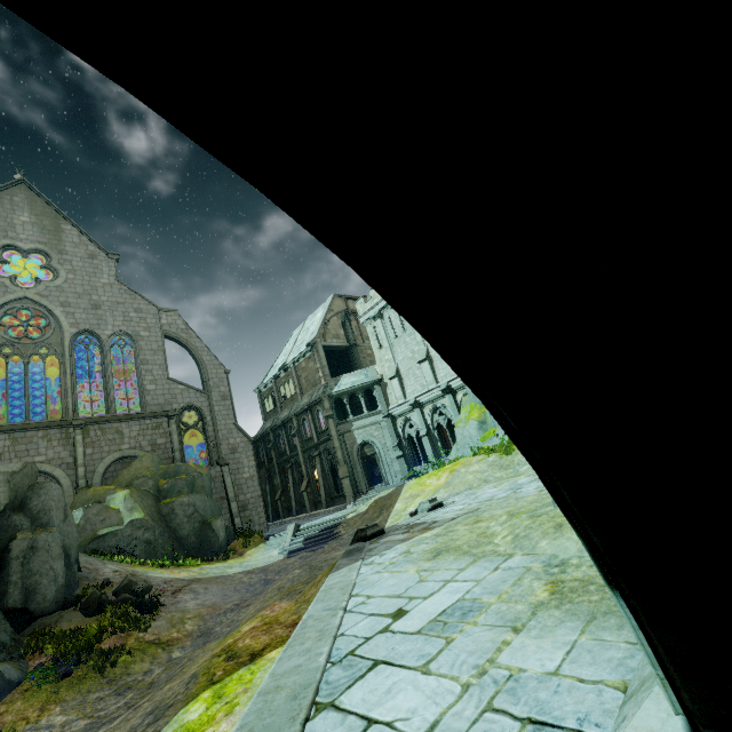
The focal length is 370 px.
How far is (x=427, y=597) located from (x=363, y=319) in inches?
1166

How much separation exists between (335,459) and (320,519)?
261 inches

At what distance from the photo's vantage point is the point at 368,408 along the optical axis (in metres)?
46.6

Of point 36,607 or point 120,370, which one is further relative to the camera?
point 120,370

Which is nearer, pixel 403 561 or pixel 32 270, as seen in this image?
pixel 403 561

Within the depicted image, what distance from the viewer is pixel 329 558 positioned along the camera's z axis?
48.9 ft

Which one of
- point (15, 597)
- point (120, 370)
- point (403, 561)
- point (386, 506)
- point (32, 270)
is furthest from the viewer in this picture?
point (120, 370)

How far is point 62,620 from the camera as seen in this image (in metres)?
12.3

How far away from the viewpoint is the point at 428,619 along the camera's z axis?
13.9 feet

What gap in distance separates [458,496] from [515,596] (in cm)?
1093

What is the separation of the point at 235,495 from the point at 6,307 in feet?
66.6

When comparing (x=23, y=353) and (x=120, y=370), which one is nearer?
(x=23, y=353)

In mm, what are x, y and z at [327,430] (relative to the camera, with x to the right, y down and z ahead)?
(-3330, 5617, 31812)

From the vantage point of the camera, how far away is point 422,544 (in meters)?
8.09

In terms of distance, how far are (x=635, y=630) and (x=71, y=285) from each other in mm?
36085

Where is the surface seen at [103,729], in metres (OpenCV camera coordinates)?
(-5.40, 7.46, 7.52)

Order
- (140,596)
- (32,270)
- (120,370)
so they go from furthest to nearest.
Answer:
(120,370) > (32,270) > (140,596)

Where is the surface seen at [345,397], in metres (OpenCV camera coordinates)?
(-1.75, 2.76, 32.06)

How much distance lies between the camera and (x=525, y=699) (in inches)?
99.7

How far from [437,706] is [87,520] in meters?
23.0

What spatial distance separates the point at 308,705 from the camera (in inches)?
126

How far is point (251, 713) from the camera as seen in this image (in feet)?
11.0

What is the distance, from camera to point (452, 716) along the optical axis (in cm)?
257
